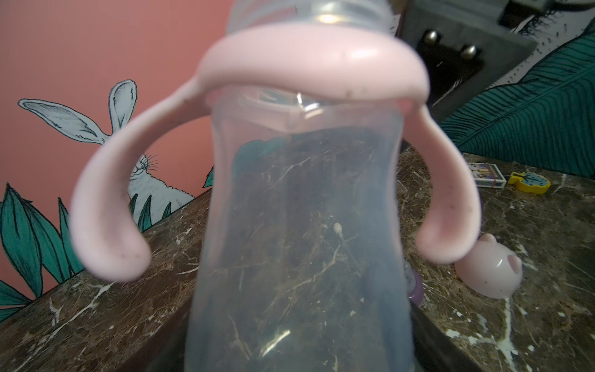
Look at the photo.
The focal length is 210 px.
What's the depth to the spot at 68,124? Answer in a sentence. That's 14.7 in.
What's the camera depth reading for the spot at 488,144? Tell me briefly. 22.1 in.
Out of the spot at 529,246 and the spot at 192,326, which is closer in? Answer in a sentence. The spot at 192,326 is nearer.
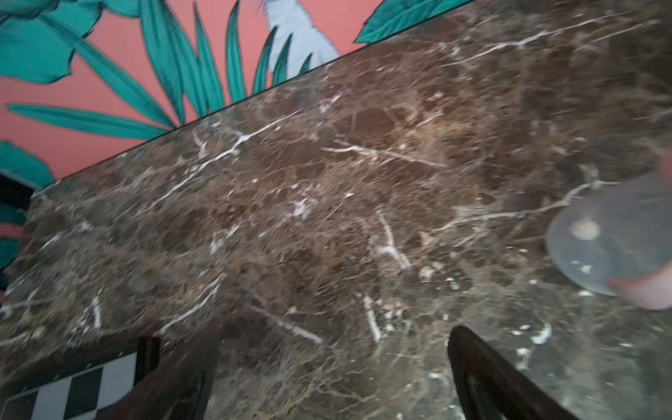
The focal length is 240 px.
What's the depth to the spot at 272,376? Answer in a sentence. That's 8.7 in.
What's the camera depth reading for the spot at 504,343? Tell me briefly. 8.1 in.
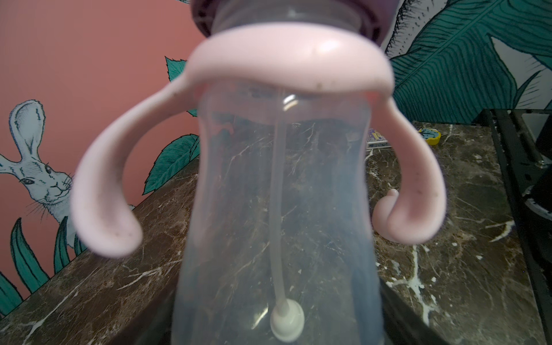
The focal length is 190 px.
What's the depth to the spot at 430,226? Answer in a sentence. That's 2.7 in.
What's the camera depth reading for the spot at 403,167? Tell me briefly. 3.2 in.
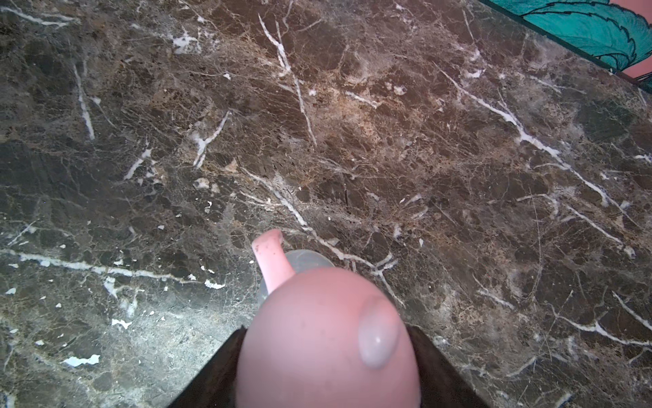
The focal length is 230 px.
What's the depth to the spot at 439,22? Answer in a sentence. That's 11.9 in.
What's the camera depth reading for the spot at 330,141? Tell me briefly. 10.6 in.
